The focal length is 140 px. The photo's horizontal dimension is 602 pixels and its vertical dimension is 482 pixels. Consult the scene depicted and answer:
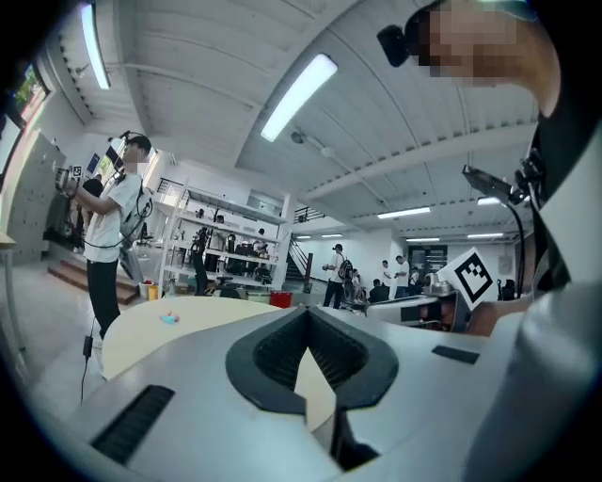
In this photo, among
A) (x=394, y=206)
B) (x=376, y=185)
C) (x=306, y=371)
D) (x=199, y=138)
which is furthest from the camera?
(x=394, y=206)

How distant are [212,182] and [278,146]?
656.0cm

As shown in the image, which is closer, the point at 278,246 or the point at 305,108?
the point at 305,108

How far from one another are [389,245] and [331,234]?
244.4cm

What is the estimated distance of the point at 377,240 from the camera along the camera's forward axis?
16.062 ft

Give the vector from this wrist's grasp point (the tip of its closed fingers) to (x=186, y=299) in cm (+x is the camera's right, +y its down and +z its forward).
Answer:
(-73.0, 32.1, 58.0)

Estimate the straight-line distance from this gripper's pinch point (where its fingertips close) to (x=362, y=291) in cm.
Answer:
528.6

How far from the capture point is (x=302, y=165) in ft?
8.410

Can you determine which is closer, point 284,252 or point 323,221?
point 284,252

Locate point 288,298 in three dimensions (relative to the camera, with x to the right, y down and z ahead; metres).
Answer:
(-0.274, 1.048, 2.371)

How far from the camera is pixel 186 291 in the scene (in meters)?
1.907

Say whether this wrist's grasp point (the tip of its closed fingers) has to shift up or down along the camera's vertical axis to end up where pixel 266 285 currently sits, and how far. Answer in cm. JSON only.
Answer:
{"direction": "down", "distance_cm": 75.9}

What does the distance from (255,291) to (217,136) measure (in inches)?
111.29

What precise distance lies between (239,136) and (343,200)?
9.241ft

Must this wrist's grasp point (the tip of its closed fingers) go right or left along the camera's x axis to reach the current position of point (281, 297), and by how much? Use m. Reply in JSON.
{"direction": "left", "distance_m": 0.393}

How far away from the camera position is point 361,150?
1.901 meters

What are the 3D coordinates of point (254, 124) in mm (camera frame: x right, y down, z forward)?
(-734, -1702, 1710)

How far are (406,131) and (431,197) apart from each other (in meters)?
1.925

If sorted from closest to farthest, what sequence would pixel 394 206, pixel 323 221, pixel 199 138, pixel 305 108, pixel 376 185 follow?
pixel 305 108, pixel 199 138, pixel 376 185, pixel 394 206, pixel 323 221

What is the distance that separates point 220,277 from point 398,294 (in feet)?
14.146

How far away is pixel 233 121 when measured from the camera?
1.622 metres

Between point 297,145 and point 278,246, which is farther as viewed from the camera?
point 278,246

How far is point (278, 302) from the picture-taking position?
232.4 centimetres

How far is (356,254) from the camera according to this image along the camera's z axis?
5296 millimetres

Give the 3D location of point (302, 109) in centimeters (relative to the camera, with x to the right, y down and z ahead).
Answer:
(-1.9, -162.1, 141.1)

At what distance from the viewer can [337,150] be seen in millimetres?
2022

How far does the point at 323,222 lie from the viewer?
5650 millimetres
